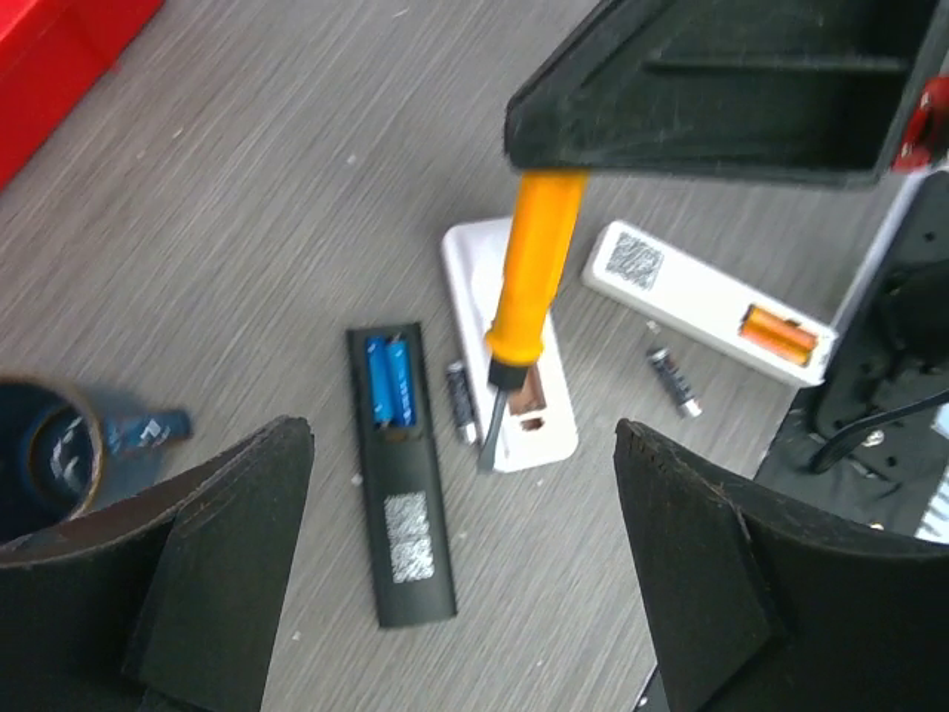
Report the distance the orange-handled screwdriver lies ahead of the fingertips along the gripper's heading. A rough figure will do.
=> 5 centimetres
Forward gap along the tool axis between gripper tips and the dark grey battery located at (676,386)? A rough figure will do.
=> 11 centimetres
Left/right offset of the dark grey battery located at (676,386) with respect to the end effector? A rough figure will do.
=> right by 12 centimetres
